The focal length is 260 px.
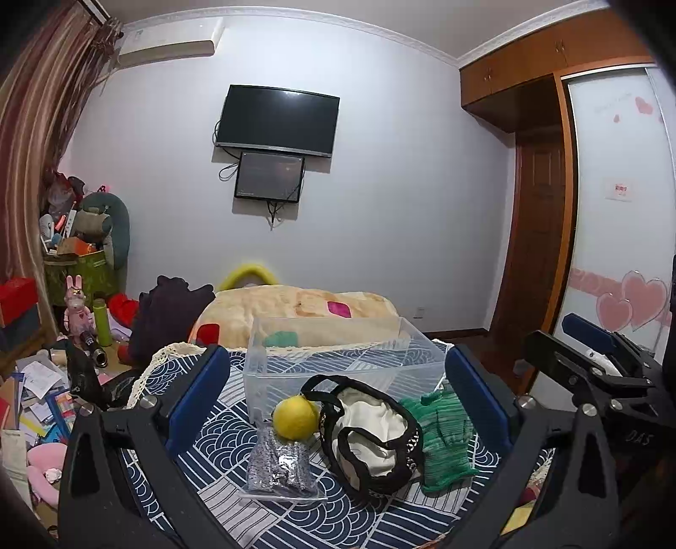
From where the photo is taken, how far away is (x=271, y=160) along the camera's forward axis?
4.626ft

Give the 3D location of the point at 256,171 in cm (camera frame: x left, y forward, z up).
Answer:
(48.6, 140.3, 60.2)

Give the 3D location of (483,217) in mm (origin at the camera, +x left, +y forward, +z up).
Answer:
(-1253, 1974, 483)

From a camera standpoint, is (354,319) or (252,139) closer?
(354,319)

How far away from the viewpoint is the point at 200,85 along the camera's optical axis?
3.965 ft

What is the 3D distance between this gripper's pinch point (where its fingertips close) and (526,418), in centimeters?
9.6

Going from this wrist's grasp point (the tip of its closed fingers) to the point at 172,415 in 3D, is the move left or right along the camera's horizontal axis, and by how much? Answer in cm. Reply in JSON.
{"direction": "left", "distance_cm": 5.1}

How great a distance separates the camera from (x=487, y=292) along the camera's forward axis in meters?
2.179

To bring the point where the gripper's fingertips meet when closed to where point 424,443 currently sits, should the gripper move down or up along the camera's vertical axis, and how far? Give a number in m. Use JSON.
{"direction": "down", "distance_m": 0.122}

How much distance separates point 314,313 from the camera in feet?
2.759

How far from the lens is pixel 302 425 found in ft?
0.713

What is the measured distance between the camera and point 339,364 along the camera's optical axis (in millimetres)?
412

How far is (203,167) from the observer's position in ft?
4.497

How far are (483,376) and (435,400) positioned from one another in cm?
16.6

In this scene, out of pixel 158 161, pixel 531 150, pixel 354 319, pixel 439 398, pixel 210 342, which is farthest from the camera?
pixel 531 150

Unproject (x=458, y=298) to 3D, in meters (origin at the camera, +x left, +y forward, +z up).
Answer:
(-1.044, 2.091, -0.226)

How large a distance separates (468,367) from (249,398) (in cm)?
24.2

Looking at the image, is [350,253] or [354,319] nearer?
[354,319]

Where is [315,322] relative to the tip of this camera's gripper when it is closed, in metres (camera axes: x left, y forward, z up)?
(0.038, 0.288, -0.045)

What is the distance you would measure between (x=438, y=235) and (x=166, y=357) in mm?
1915

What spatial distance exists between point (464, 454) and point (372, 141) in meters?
1.781

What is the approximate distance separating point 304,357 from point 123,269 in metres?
1.665

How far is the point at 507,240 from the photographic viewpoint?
203.4 cm

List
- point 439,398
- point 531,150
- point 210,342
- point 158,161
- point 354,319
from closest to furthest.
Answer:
1. point 439,398
2. point 354,319
3. point 210,342
4. point 158,161
5. point 531,150

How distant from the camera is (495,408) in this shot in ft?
0.218

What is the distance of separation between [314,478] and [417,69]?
2.363m

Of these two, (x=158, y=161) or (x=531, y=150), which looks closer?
(x=158, y=161)
